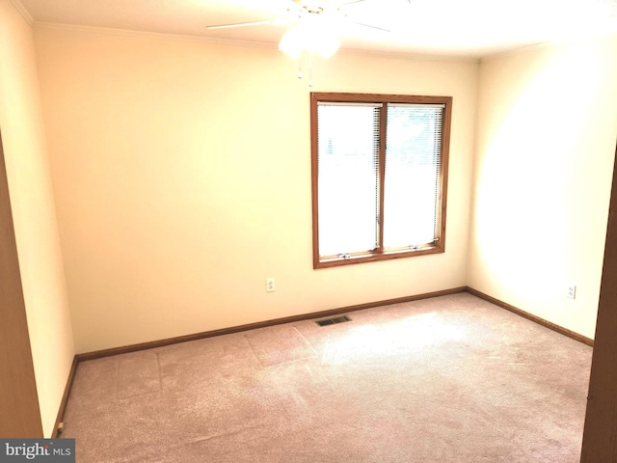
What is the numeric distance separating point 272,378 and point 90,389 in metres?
1.20

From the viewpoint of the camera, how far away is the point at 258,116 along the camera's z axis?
10.8 feet

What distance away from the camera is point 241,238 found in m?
3.40

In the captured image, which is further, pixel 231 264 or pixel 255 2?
pixel 231 264

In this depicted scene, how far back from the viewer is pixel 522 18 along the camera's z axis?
8.70 ft

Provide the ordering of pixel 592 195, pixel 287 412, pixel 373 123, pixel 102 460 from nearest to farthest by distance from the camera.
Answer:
pixel 102 460 < pixel 287 412 < pixel 592 195 < pixel 373 123

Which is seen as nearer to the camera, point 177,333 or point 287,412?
point 287,412

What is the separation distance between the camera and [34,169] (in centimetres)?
232

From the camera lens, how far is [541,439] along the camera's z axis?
2.13m

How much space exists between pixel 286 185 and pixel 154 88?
1.26 meters

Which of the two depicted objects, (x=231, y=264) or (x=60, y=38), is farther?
(x=231, y=264)

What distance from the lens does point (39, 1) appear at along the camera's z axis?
223 centimetres

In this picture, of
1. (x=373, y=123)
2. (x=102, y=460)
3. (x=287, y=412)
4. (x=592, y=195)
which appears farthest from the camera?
(x=373, y=123)

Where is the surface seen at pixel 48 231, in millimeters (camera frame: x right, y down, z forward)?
(-1630, 3, 2535)

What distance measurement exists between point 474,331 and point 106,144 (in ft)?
10.7

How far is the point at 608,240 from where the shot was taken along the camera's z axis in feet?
2.27

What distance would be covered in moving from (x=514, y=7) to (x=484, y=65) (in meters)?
1.60

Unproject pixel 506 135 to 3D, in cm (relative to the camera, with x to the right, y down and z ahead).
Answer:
(184, -89, 375)

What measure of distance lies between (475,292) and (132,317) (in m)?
3.35

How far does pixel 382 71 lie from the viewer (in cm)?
363

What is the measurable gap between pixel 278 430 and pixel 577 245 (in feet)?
8.87

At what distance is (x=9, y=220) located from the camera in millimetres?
1276

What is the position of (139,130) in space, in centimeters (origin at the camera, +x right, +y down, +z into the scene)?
(-124, -74, 296)
